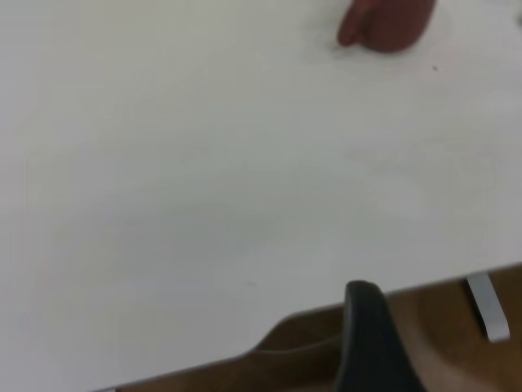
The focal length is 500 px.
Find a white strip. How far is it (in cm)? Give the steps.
Position in the image: (486, 307)
Opposite edges: (478, 310), (499, 303)
Apparent size = sqrt((499 - 478)^2 + (310 - 303)^2) = 22 px
Real size ≈ 5.7 cm
Depth = focal length * real size / apparent size = 500 * 5.7 / 22 = 129.5 cm
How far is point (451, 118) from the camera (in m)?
0.575
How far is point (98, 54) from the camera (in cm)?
57.3
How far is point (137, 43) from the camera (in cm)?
58.4
